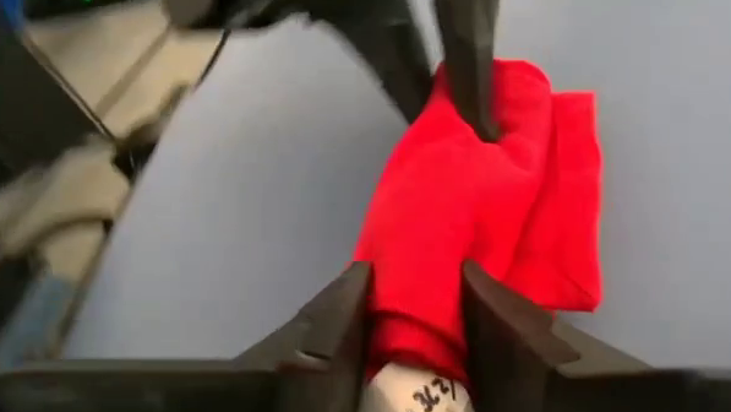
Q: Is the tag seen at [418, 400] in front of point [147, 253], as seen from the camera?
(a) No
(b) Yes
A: (b) Yes
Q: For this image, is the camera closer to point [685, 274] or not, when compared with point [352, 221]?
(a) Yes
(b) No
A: (a) Yes
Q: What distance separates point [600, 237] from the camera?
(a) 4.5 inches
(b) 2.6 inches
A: (a) 4.5 inches
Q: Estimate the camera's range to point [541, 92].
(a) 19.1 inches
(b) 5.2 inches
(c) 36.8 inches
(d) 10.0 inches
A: (b) 5.2 inches
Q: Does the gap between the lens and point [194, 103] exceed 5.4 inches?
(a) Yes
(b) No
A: (a) Yes
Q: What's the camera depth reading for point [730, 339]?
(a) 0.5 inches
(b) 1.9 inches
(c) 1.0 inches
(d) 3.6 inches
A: (d) 3.6 inches
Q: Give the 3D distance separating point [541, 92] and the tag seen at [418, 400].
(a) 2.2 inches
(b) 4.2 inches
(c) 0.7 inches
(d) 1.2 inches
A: (b) 4.2 inches
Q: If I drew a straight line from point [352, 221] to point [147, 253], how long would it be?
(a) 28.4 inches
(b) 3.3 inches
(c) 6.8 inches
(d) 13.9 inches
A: (b) 3.3 inches
